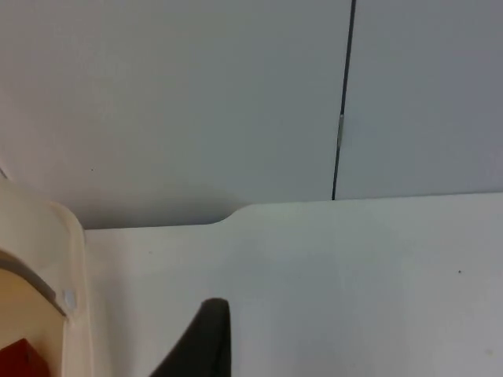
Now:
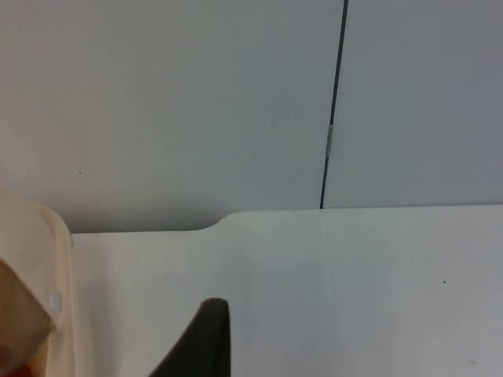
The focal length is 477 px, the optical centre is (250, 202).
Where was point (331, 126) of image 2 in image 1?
[341, 116]
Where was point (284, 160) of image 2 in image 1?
[295, 152]
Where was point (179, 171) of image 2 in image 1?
[189, 165]
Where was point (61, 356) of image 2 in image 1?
[77, 351]
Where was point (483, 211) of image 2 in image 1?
[497, 200]
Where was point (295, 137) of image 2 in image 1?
[305, 128]
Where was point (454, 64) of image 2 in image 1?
[466, 51]
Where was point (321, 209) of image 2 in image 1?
[333, 200]
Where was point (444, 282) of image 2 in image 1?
[458, 272]
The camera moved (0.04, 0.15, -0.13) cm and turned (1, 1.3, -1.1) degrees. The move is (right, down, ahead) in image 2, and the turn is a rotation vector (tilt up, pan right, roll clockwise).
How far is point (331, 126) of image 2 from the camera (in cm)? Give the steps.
In image 1: (341, 116)
Lens distortion: small
With the camera's turn undone = (341, 116) rotated by (-1, -1.3, 1.1) degrees = (331, 127)
Parallax in y = 127 - 126 = 1 px, too small to triangulate
Depth by eye ≈ 50.9 cm
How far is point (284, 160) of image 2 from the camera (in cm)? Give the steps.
In image 1: (295, 152)
Lens distortion: small
With the camera's turn undone = (295, 152) rotated by (-1, -1.3, 1.1) degrees = (285, 161)
Parallax in x = 285 - 284 = 1 px, too small to triangulate
Depth by eye ≈ 55.3 cm
